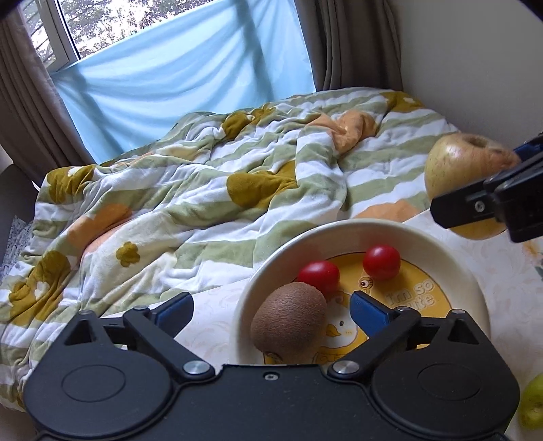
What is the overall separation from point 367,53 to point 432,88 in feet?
1.243

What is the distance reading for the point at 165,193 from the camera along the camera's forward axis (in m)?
0.695

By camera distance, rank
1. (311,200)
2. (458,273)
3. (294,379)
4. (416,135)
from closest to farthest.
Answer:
(294,379)
(458,273)
(311,200)
(416,135)

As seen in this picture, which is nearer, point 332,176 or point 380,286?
point 380,286

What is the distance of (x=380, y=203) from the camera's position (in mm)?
485

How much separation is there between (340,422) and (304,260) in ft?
0.593

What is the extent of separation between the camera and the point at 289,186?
535mm

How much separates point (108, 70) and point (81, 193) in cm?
74.1

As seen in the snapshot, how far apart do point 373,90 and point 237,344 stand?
3.803 feet

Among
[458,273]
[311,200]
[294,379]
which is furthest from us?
[311,200]

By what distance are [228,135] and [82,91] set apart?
0.931 meters

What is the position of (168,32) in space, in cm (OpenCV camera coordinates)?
(-49.7, -98.3, 83.9)

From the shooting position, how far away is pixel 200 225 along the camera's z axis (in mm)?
591

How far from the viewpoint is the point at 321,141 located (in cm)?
61.8

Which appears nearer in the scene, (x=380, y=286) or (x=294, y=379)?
(x=294, y=379)

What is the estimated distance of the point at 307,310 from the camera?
6.73 inches

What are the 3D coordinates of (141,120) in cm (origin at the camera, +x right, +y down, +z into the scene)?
(-70.5, -62.8, 113.2)

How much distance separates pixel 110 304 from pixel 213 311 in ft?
1.448

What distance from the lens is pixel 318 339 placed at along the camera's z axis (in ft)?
0.564

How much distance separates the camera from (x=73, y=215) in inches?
27.40

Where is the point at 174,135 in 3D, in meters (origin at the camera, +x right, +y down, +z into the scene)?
(-0.412, -0.432, 0.959)

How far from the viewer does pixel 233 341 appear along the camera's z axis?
0.565ft

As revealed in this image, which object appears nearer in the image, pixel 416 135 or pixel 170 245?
pixel 170 245
